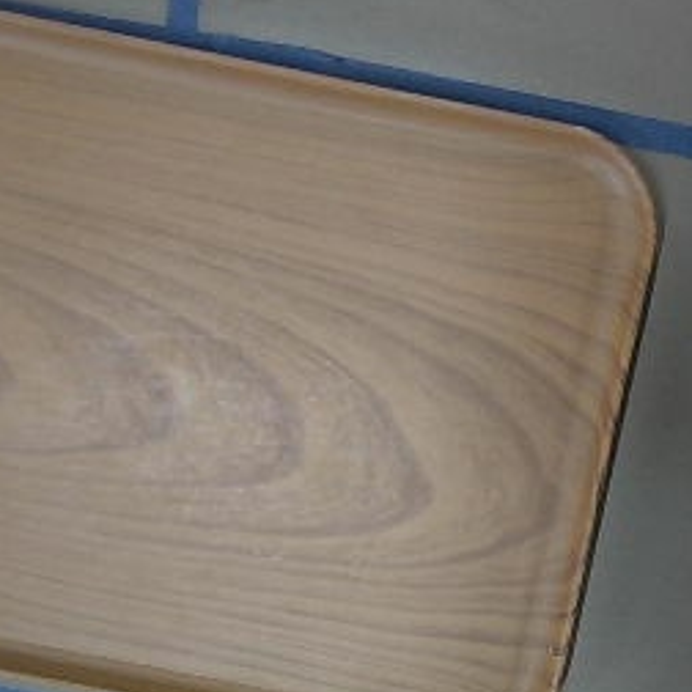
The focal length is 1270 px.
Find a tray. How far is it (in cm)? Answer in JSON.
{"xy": [152, 369], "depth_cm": 43.9}
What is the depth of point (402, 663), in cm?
46.6
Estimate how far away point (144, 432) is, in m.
0.445
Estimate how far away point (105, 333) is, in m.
0.436
